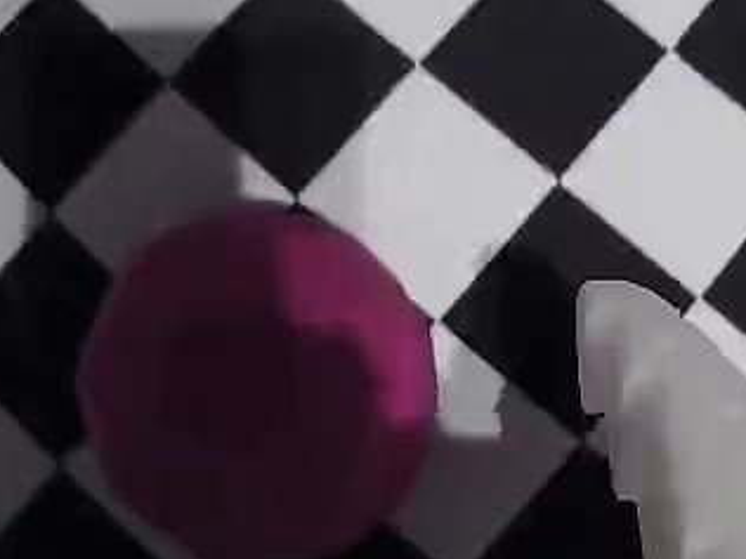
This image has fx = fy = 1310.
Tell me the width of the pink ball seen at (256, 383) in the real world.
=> about 3.2cm
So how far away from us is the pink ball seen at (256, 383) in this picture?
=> about 10.6cm
